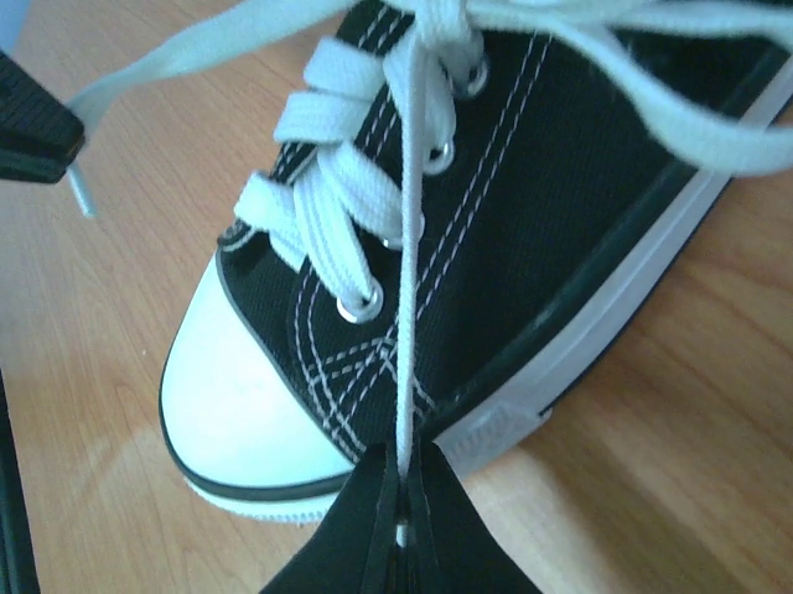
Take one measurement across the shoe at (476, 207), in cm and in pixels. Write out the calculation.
True span ~ 8.3 cm
Edge pixels: (475, 470), (477, 34)
Apparent span = sqrt((477 - 475)**2 + (470 - 34)**2) = 436 px
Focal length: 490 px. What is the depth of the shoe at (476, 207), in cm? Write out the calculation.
Depth = focal length * true span / apparent span = 490 * 8.3 / 436 = 9.3 cm
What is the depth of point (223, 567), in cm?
17.2
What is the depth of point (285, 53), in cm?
19.4
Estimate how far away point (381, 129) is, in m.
0.09
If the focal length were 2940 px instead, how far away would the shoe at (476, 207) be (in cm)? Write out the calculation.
Depth = focal length * true span / apparent span = 2940 * 8.3 / 436 = 56.0 cm
